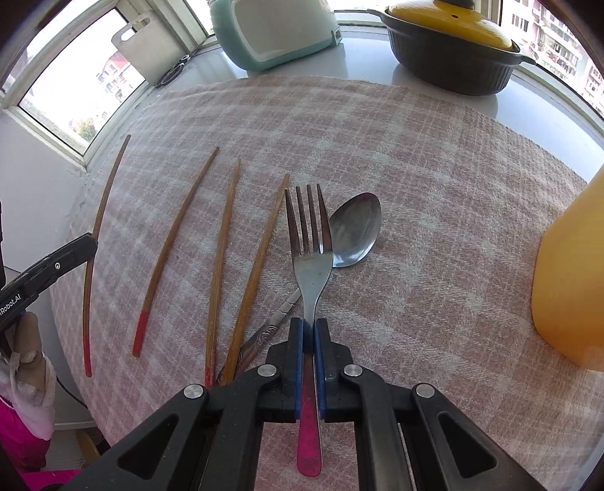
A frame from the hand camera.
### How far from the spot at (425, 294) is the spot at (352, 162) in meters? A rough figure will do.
The spot at (352, 162) and the spot at (425, 294) are 0.11 metres apart.

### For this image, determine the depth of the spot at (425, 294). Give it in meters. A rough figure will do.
The spot at (425, 294) appears at a camera distance of 0.13 metres.

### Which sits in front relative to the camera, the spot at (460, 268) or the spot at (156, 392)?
In this photo, of the spot at (460, 268) and the spot at (156, 392), the one closer to the camera is the spot at (460, 268).

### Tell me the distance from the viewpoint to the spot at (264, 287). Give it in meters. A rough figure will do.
The spot at (264, 287) sits 0.15 metres from the camera.

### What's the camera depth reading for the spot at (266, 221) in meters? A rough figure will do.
Looking through the camera, the spot at (266, 221) is about 0.17 metres away.

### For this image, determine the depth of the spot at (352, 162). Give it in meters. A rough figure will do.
The estimated depth of the spot at (352, 162) from the camera is 0.17 metres.

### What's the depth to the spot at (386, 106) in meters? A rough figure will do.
The spot at (386, 106) has a depth from the camera of 0.18 metres.

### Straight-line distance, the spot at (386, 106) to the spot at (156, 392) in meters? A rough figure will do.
The estimated distance from the spot at (156, 392) to the spot at (386, 106) is 0.33 metres.

